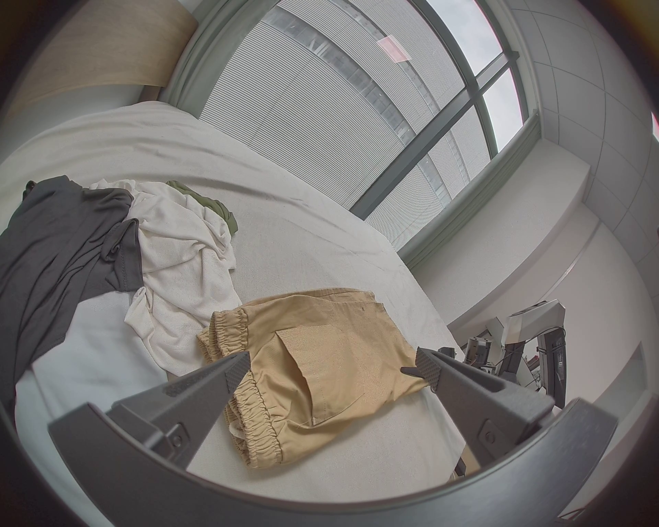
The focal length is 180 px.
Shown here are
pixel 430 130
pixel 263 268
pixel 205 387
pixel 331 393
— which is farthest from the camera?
pixel 430 130

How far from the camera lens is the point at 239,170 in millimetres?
521

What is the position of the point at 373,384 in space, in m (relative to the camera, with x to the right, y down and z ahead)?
(0.073, 0.194, 0.246)

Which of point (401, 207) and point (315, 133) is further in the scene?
point (401, 207)

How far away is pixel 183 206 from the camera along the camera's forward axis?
0.228 m

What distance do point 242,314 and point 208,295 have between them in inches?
2.35

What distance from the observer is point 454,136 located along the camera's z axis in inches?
43.15

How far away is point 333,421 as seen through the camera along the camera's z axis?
156 millimetres

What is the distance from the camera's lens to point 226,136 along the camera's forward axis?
711mm

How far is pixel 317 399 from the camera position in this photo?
0.520 feet

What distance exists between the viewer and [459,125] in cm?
103.4

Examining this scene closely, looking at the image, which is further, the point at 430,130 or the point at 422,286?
the point at 422,286

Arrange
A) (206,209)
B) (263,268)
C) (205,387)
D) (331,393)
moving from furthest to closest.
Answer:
(263,268)
(206,209)
(331,393)
(205,387)

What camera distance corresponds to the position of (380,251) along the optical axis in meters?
1.039

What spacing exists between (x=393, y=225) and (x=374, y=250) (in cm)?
79.9

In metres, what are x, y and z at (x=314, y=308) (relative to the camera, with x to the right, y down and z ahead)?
(-0.022, 0.072, 0.278)

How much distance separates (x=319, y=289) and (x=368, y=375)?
0.187 metres

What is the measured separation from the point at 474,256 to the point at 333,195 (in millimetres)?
1629

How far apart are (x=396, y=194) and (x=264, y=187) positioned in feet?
3.909

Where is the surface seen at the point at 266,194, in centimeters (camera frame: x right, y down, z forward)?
(-19.3, -21.8, 52.1)

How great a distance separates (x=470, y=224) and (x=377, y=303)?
2.000 metres

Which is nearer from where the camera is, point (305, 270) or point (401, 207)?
point (305, 270)

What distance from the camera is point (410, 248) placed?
1776 mm
